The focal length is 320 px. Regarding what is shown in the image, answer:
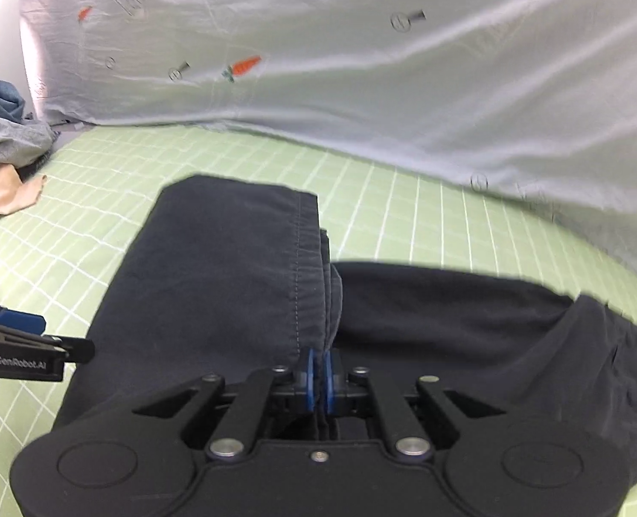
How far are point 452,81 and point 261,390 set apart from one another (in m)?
0.499

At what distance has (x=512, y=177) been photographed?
0.438 metres

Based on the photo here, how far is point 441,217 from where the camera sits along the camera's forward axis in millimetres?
406

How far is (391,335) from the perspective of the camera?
0.773ft

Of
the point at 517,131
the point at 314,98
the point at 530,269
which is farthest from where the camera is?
the point at 314,98

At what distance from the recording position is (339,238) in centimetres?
35.8

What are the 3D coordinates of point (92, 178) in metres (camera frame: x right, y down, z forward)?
(-0.378, -0.141, 0.425)

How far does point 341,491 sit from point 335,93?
53.2 cm

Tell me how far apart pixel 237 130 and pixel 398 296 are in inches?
17.43

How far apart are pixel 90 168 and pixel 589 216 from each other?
89.7cm

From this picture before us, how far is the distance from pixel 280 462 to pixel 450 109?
0.520 metres

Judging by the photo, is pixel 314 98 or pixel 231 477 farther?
pixel 314 98

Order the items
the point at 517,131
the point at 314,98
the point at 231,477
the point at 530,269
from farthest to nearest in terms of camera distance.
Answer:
the point at 314,98 > the point at 517,131 > the point at 530,269 > the point at 231,477

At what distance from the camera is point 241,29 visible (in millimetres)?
415

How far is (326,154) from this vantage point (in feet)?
1.613

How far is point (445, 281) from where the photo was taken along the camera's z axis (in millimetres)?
256

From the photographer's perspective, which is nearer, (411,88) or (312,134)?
(411,88)

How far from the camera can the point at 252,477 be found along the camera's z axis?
1.79 inches

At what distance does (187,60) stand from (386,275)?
521mm

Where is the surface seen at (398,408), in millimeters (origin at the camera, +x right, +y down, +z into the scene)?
(19, 37, 70)

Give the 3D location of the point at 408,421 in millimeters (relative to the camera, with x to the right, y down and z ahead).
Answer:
(20, 37, 63)

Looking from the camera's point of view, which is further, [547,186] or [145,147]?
[145,147]

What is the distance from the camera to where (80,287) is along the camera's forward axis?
279 mm
